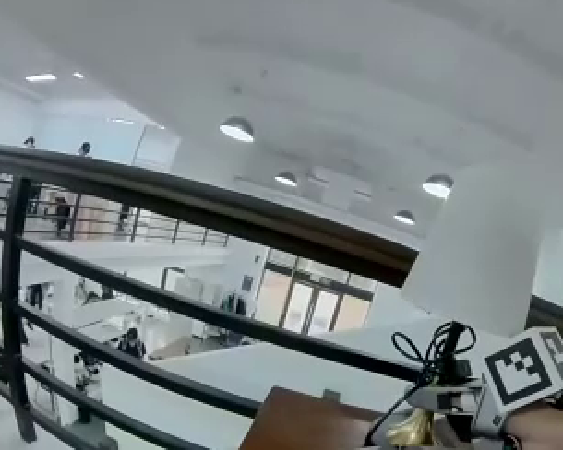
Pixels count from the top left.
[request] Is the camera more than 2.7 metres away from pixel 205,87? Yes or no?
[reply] yes
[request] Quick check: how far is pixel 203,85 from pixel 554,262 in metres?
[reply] 5.972 metres
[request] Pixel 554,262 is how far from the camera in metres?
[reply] 2.229 metres
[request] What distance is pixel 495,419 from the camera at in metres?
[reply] 0.157 metres
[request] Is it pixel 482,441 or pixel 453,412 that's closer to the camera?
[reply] pixel 482,441
